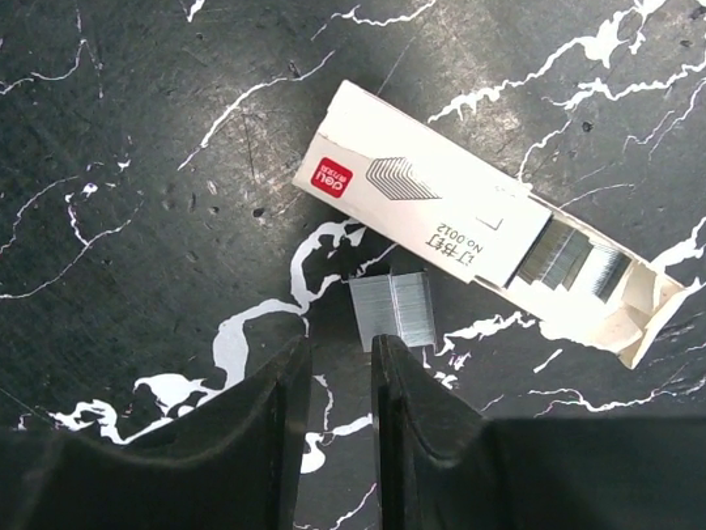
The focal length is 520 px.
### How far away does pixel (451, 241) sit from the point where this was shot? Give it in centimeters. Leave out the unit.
13.2

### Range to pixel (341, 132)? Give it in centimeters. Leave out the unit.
12.2

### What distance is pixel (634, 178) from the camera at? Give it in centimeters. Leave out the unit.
14.2

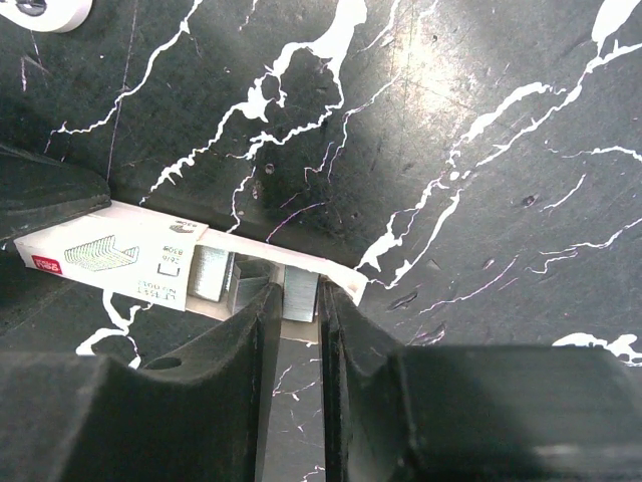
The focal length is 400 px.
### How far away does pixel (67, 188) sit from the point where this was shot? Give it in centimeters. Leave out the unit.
11.8

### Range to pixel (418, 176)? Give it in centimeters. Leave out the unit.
13.2

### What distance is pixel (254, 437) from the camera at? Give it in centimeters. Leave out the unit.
9.5

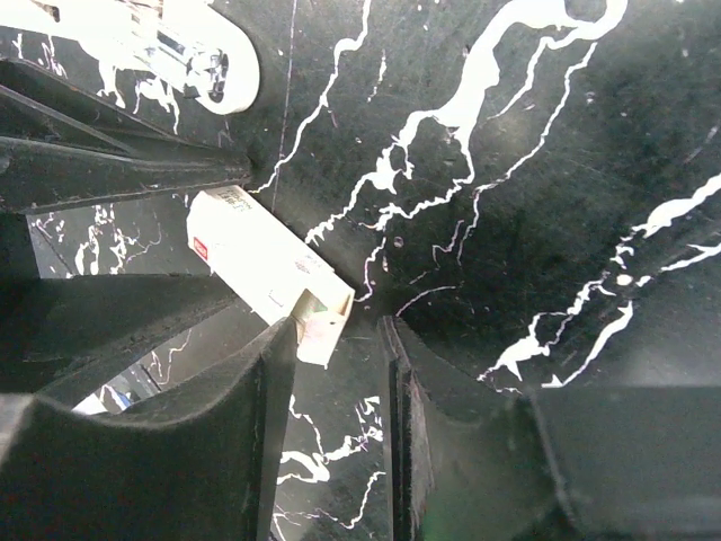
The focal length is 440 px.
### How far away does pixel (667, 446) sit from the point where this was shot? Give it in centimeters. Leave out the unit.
3.2

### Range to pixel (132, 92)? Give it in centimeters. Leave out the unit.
18.6

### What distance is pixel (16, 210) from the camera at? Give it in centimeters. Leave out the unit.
10.6

